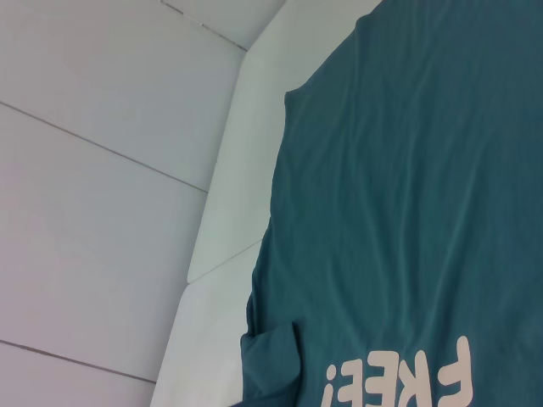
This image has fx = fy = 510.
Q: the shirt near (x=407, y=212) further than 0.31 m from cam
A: yes
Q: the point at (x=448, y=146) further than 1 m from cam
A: no
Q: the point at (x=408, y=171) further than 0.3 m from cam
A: yes
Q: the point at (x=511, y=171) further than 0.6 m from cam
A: no
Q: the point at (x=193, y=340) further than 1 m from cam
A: no
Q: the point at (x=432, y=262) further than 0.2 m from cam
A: yes
